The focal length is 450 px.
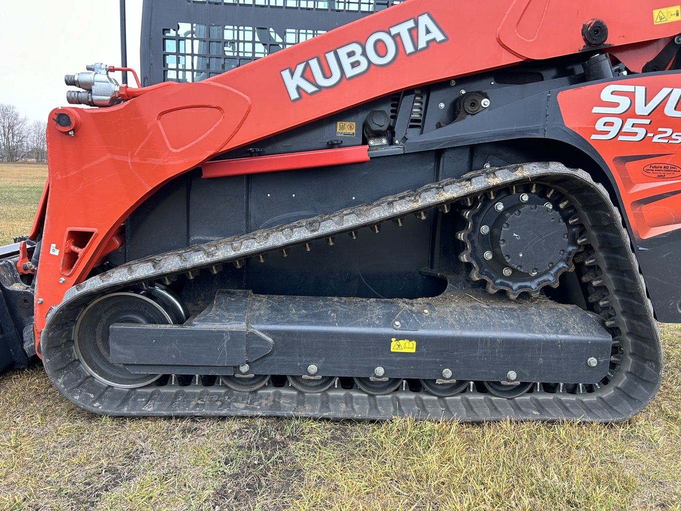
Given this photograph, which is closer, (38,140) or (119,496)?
(119,496)

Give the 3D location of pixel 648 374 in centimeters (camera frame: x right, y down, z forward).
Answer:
(170, 66, 249)

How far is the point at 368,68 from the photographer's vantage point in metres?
2.27

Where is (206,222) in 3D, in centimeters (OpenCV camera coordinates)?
(-79, -19, 265)

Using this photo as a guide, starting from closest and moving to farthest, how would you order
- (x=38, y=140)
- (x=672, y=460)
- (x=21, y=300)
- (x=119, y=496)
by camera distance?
(x=119, y=496) → (x=672, y=460) → (x=21, y=300) → (x=38, y=140)

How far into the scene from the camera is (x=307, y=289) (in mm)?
2871

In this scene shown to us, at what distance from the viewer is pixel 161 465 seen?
2.12 m

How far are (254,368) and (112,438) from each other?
781mm

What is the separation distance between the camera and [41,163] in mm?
49281

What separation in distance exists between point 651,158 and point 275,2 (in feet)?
7.34

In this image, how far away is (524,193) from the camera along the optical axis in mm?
2340

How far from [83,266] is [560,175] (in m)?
2.52

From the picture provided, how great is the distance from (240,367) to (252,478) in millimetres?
573

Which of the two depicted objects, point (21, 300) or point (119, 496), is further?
point (21, 300)

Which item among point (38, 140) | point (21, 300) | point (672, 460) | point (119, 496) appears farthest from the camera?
point (38, 140)

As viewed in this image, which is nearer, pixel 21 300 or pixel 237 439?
pixel 237 439

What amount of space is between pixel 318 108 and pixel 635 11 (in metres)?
1.68

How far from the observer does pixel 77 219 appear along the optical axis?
7.91 feet

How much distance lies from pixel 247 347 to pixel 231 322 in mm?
157

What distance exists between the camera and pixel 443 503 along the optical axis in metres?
1.92

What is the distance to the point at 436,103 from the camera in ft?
8.13

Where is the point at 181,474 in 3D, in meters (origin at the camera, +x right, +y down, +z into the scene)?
(-0.72, 1.00, 2.06)

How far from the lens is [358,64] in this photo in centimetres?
226
